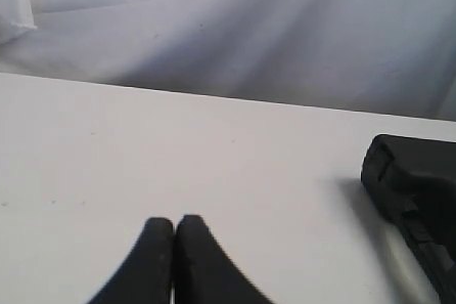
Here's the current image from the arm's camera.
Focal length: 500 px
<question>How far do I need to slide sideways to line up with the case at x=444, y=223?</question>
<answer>right 0.227 m</answer>
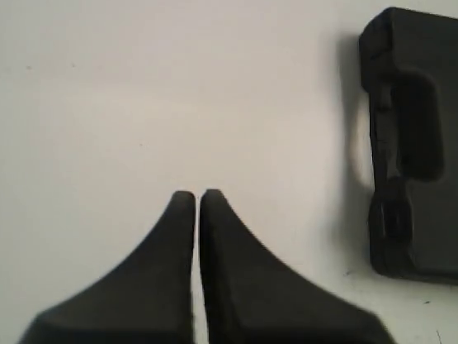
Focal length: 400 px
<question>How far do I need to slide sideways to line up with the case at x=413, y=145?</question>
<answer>right 0.203 m</answer>
